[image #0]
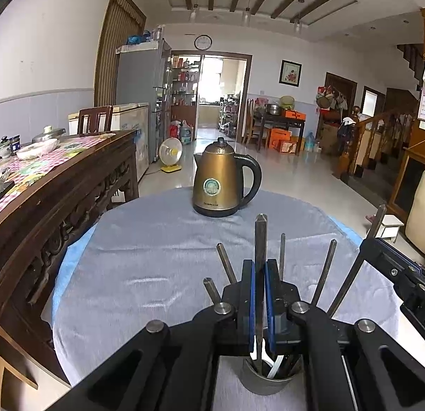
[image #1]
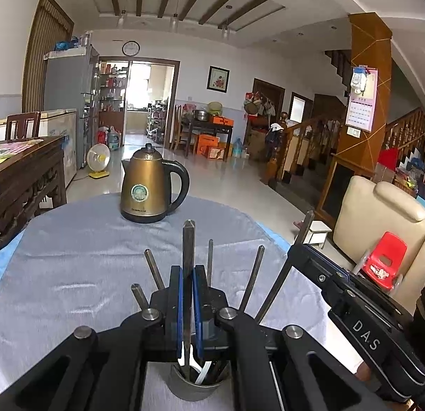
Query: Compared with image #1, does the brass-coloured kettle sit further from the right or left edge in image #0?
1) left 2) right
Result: 1) left
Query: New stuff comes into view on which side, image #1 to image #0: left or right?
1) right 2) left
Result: 2) left
